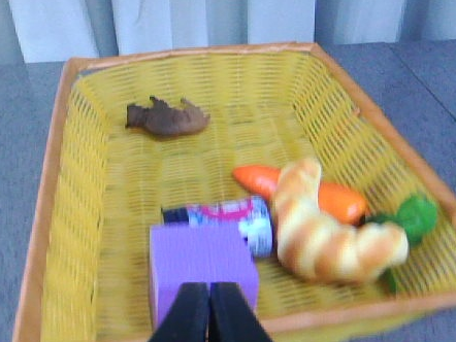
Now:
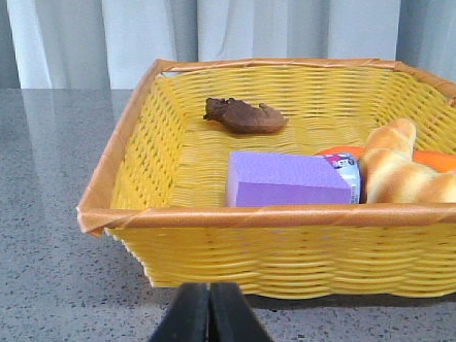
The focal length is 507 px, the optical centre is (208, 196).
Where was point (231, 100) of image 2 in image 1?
[152, 103]
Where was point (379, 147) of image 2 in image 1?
[288, 192]
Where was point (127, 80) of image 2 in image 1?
[41, 53]
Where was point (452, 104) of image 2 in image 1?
[359, 115]
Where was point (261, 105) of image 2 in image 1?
[182, 102]
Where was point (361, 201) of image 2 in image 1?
[273, 251]
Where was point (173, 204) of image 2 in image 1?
[104, 247]
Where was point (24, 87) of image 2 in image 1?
out of view
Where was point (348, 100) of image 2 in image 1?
[266, 86]
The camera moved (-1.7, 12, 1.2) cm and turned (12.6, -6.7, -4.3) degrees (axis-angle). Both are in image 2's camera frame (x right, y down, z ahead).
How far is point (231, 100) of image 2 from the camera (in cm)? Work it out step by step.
Same point in image 1: (152, 103)
Lens distortion: small
Without the rotation = (152, 103) rotated by (-12.6, 6.7, 4.3) degrees = (215, 214)
Parallax in y = 214 - 100 = 114 px
Pixels from centre = 214 - 196 = 18 px
Depth = (focal length × move down - pixels from centre × move ahead) / parallax = (507 × 12 - 18 × 1.2) / 114 = (6084 - 21.6) / 114 = 6062.4 / 114 = 53.2 cm
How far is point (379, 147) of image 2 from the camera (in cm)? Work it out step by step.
Same point in image 1: (288, 192)
Lens distortion: small
Without the rotation = (288, 192) rotated by (-12.6, 6.7, 4.3) degrees = (349, 315)
Parallax in y = 315 - 147 = 168 px
Pixels from centre = 315 - 196 = 119 px
Depth = (focal length × move down - pixels from centre × move ahead) / parallax = (507 × 12 - 119 × 1.2) / 168 = (6084 - 142.8) / 168 = 5941.2 / 168 = 35.4 cm
